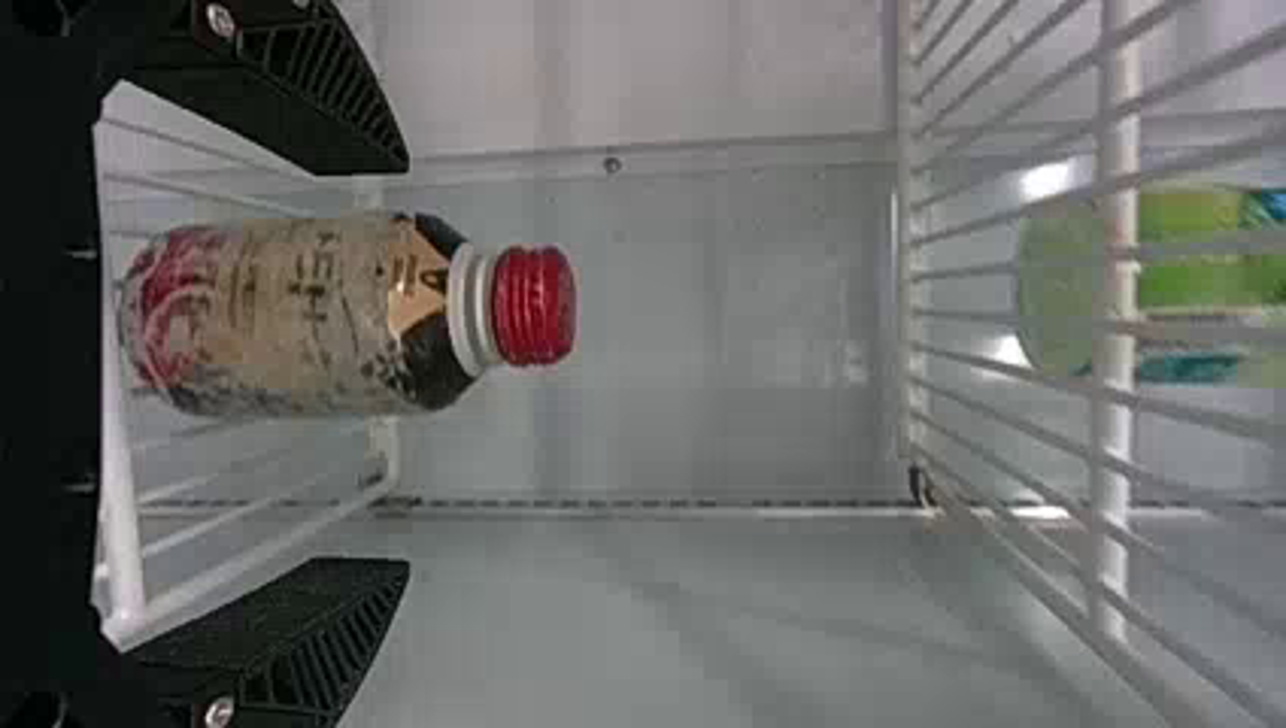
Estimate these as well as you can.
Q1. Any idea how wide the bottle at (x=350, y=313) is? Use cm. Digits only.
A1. 5.8

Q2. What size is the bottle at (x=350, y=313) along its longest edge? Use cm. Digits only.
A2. 13.4

